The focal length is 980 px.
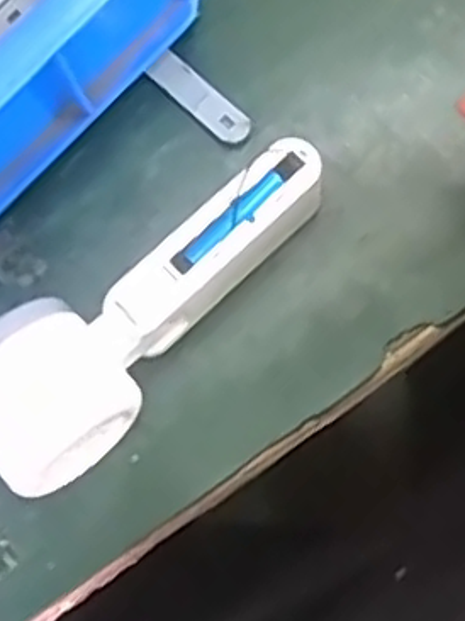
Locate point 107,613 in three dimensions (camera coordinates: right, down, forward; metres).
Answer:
(-0.065, 0.158, 0.537)

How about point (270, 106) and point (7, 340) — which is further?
point (270, 106)

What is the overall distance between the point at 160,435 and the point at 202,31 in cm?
18.4

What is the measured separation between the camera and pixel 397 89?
42.7 centimetres

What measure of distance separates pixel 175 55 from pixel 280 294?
0.12 metres

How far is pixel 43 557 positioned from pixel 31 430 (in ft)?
0.20

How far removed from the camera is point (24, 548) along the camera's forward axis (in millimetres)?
404

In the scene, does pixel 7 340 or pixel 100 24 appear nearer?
pixel 7 340

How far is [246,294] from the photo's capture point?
0.41 meters

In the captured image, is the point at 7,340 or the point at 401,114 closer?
the point at 7,340

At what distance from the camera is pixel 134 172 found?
1.418ft

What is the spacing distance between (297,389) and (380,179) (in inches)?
3.85

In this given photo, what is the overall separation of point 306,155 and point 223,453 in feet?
0.40

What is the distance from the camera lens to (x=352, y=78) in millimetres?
435

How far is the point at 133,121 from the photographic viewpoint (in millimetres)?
437

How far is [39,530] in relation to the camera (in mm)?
406

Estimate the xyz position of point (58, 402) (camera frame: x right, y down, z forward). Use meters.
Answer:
(-0.065, 0.034, 0.377)

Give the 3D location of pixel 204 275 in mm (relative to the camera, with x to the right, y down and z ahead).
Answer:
(-11, -14, 376)

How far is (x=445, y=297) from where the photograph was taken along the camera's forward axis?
16.01 inches

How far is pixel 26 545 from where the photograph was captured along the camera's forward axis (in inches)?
15.91

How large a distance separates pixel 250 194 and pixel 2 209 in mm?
120
